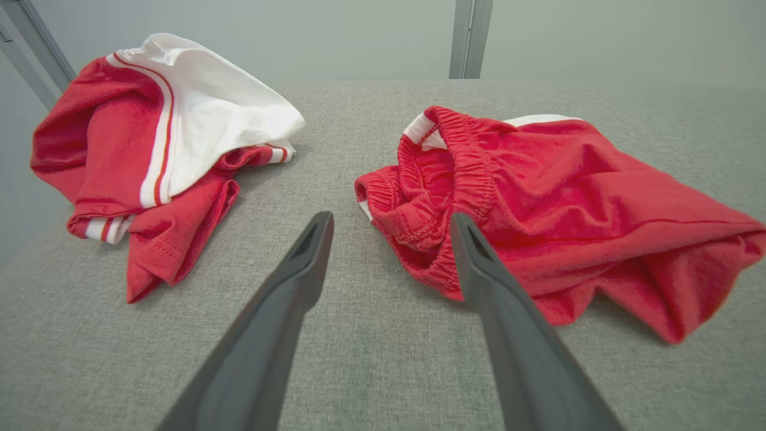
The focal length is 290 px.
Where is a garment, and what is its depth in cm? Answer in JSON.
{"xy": [163, 112], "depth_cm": 23.5}
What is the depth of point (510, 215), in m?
0.134
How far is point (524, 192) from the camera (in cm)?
13.9
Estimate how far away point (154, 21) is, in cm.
62.2
